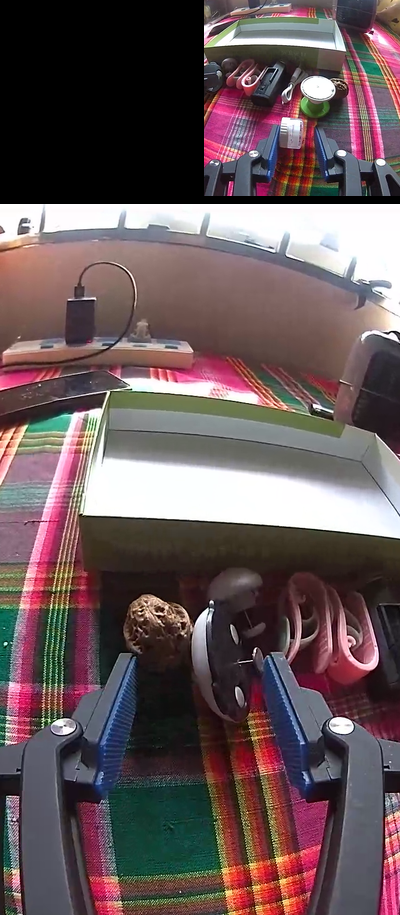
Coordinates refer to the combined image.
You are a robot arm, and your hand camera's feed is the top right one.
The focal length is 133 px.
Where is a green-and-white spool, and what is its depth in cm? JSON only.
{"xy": [316, 92], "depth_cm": 12.2}
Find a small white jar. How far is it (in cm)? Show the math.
Position in the image: (291, 133)
Edge pixels: (279, 132), (303, 134)
Size in pixels = √((303 - 279)² + (134 - 132)²) = 24 px
Actual size ≈ 2.0 cm
Distance = focal length × actual size / size in pixels = 133 × 2.0 / 24 = 11.1 cm
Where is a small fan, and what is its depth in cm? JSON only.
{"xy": [356, 6], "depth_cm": 25.4}
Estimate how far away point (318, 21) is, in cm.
26.2
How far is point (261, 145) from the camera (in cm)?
8.6
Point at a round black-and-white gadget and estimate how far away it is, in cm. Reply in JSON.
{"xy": [213, 68], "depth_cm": 16.6}
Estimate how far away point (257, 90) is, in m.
0.14
